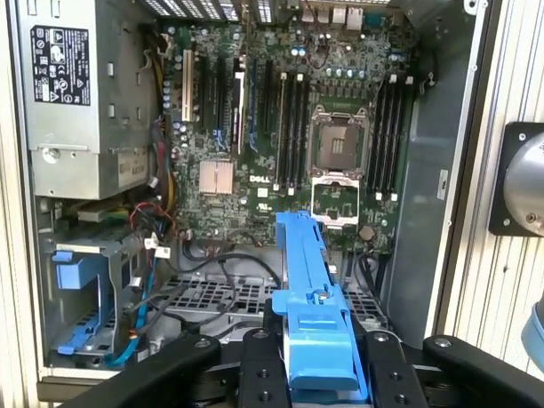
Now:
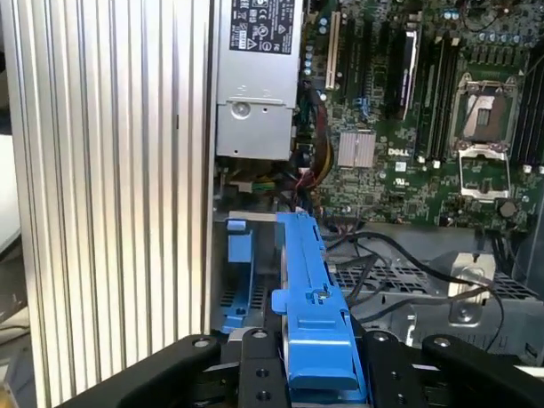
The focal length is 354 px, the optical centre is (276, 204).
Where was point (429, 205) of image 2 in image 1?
hidden
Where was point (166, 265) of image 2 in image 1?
hidden
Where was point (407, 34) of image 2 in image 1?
[235, 75]
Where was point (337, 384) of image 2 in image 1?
on the gripper
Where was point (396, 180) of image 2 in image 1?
[259, 205]
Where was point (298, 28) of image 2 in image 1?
[94, 82]
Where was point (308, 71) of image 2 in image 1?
[167, 105]
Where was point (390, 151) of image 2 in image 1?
[252, 178]
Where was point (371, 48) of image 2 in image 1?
[226, 82]
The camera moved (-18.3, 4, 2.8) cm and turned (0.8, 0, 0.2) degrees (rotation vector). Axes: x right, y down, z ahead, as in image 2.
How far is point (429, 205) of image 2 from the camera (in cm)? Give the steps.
In image 1: hidden, so can't triangulate
Estimated depth ≈ 47.2 cm
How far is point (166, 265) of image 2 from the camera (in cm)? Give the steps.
In image 1: hidden, so can't triangulate
Estimated depth ≈ 52.3 cm
